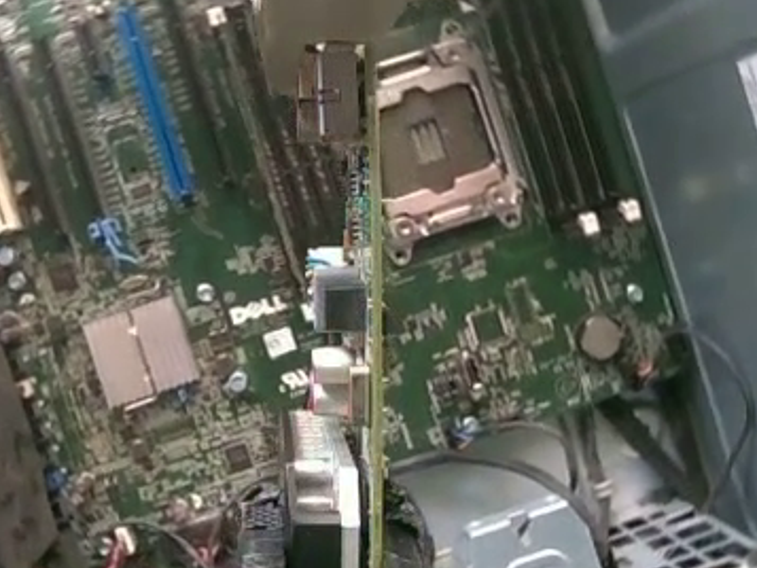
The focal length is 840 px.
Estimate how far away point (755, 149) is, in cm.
30.2
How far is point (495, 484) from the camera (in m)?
0.399
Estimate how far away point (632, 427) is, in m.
0.413
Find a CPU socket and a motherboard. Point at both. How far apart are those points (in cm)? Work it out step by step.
CPU socket: pixel (450, 179), depth: about 39.4 cm
Motherboard: pixel (134, 206), depth: about 39.2 cm
Offset in the image plane: about 14.9 cm
Depth offset = 39.4 - 39.2 = 0.2 cm
Distance = sqrt(offset in the image plane^2 + depth offset^2) = sqrt(14.9^2 + 0.2^2) = 14.9 cm
